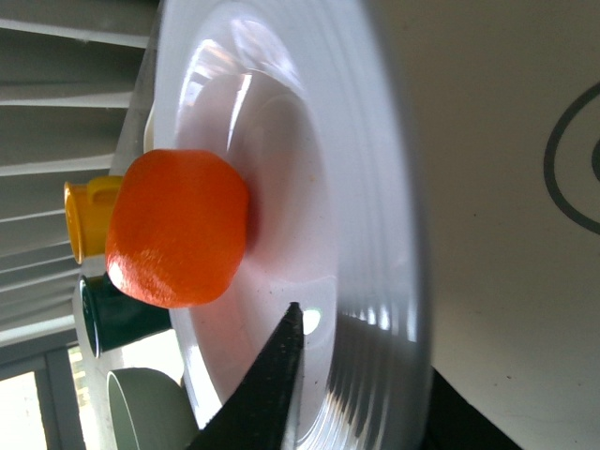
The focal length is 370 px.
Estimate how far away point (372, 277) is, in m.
0.079
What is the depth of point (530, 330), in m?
0.094
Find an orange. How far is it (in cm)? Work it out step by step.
Position in the image: (175, 238)
Opposite edges: (170, 306), (183, 150)
Span in the image = √((183 - 170)² + (306 - 150)²) = 157 px
True span ≈ 6.3 cm
Depth = focal length × true span / span in the image = 370 × 6.3 / 157 = 14.8 cm
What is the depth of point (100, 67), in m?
0.341
